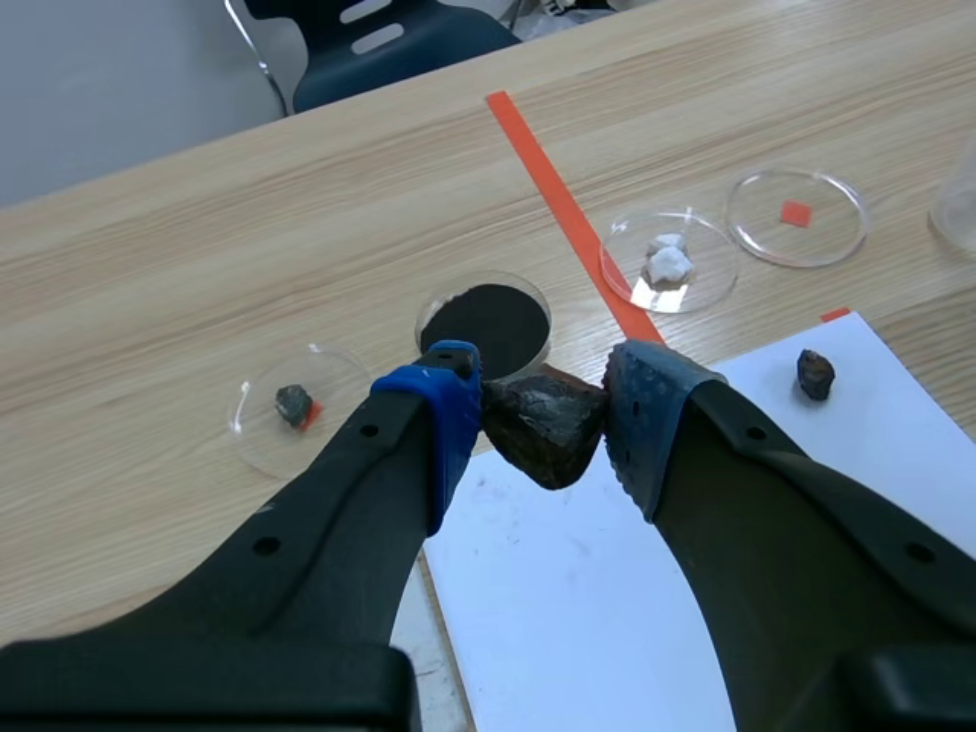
the small dark stone @ (815, 372) real width	1.9 cm
the white paper @ (577, 629) depth estimate	29.2 cm
nearer to lens (the small dark stone @ (815, 372) / the dark mineral @ (540, 418))	the dark mineral
